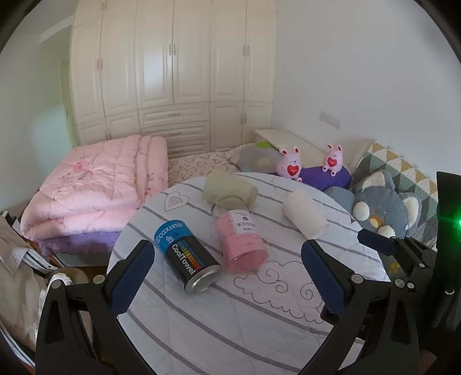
Operator: At what distance from the camera does the pink quilt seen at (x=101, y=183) appear?
Robot: 75.0 centimeters
Operator: Could you tell me the width of the pink bottle seen at (x=244, y=250)?
Robot: 5.8 centimeters
Operator: What's the distance from my viewpoint to the white paper cup?
Robot: 32.4 centimeters
Operator: How far is the pink bottle seen at (x=244, y=250) from me, looking through this camera?
Robot: 23.6 centimeters
